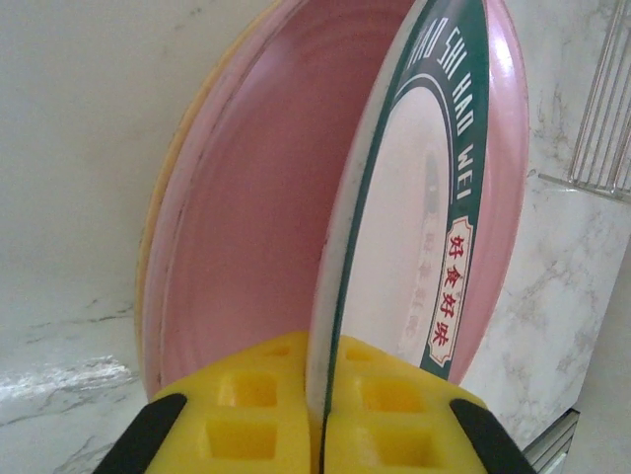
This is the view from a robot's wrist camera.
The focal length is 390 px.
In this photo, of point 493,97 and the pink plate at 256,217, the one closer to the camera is the pink plate at 256,217.
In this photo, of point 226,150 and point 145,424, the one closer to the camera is point 145,424.
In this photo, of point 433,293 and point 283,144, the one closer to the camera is point 283,144.
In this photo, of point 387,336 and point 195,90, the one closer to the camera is point 195,90.
